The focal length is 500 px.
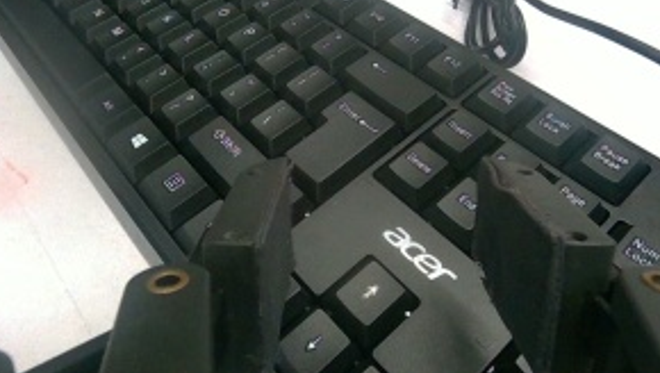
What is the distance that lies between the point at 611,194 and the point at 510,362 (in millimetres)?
58

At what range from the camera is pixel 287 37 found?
0.622ft

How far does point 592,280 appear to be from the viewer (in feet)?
0.231

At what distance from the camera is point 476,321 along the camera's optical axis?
12.4 cm

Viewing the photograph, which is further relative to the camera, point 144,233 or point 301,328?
point 144,233

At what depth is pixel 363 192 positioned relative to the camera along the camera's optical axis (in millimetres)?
149

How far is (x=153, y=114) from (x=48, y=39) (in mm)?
72

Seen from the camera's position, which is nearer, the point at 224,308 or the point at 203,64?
the point at 224,308

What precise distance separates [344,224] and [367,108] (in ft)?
0.139

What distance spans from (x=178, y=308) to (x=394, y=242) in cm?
8.3

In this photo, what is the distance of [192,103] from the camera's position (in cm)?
17.2

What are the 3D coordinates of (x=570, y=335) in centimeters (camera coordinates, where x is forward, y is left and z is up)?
(7.3, -3.6, -2.2)

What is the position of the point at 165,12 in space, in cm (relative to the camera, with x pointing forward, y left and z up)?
(20.6, 6.9, 7.3)

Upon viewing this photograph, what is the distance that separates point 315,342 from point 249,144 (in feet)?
0.221

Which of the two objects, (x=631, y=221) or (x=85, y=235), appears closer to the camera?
(x=631, y=221)

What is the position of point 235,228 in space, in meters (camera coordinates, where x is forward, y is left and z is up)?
(0.078, 0.015, -0.007)

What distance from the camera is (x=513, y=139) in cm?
15.5

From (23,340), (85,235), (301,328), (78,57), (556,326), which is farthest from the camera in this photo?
(78,57)

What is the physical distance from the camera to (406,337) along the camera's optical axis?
0.123 meters

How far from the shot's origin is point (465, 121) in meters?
0.155

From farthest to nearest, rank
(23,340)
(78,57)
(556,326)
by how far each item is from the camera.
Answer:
(78,57) > (23,340) > (556,326)

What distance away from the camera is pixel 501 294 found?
8.9 centimetres
